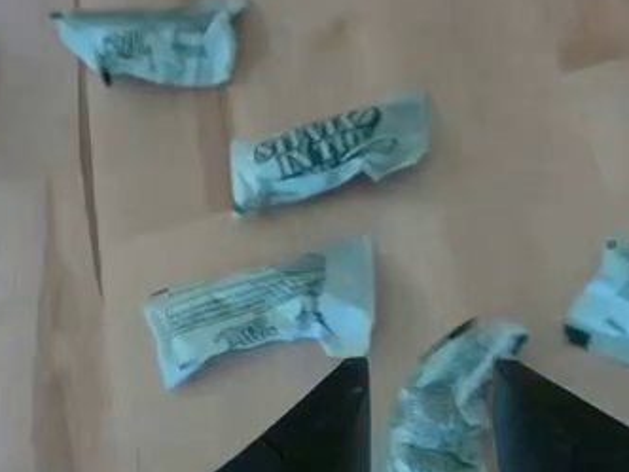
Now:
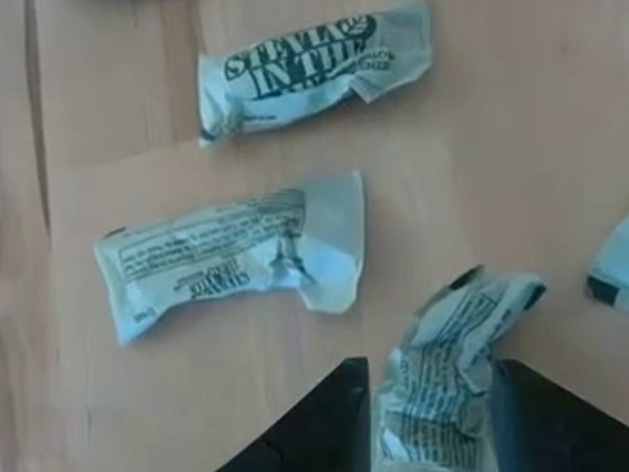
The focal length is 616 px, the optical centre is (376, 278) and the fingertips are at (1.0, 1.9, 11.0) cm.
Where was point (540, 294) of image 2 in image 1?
[524, 342]
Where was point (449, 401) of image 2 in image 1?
[449, 433]
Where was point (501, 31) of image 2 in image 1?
[487, 119]
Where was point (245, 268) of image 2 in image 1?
[273, 322]
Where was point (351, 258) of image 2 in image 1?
[364, 313]
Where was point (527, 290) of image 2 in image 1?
[513, 338]
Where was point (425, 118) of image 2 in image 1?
[424, 193]
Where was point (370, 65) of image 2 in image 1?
[377, 150]
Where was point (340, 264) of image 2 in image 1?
[354, 318]
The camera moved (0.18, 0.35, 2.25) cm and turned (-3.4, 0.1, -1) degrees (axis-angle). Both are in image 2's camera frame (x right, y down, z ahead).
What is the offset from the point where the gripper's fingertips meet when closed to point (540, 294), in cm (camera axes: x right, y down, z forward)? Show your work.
Same point in image 1: (524, 342)
Lens distortion: small
Without the rotation = (524, 342) rotated by (3.4, -0.1, 1) degrees = (521, 308)
Disparity in x = 521 - 540 = -19 px
Pixels from centre = 521 - 376 = 145 px
Depth = (focal length * move right - pixels from centre * move ahead) / disparity = (616 * 0.18 - 145 * 2.25) / (-19) = (110.88 - 326.25) / (-19) = -215.37 / (-19) = 11.3 cm
Right of the camera = (x - centre x) * depth / focal length = (540 - 376) * 11.3 / 616 = 3.0 cm
Down from the camera = (y - centre y) * depth / focal length = (294 - 278) * 11.3 / 616 = 0.3 cm
Offset = (right, down, depth) - fingertips = (3.0, 0.3, 11.3) - (1.0, 1.9, 11.0) = (2.0, -1.6, 0.3) cm
Would the fingertips close on that exact spot? maybe
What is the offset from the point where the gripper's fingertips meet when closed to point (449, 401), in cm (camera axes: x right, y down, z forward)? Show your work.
Same point in image 1: (449, 433)
Lens distortion: small
Without the rotation = (449, 433) rotated by (3.4, -0.1, 1) degrees = (445, 396)
Disparity in y = 396 - 401 = -5 px, too small to triangulate
Depth ≈ 11.3 cm
Right of the camera = (x - centre x) * depth / focal length = (449 - 376) * 11.3 / 616 = 1.3 cm
Down from the camera = (y - centre y) * depth / focal length = (401 - 278) * 11.3 / 616 = 2.3 cm
Offset = (right, down, depth) - fingertips = (1.3, 2.3, 11.3) - (1.0, 1.9, 11.0) = (0.3, 0.4, 0.3) cm
Would the fingertips close on that exact spot? yes
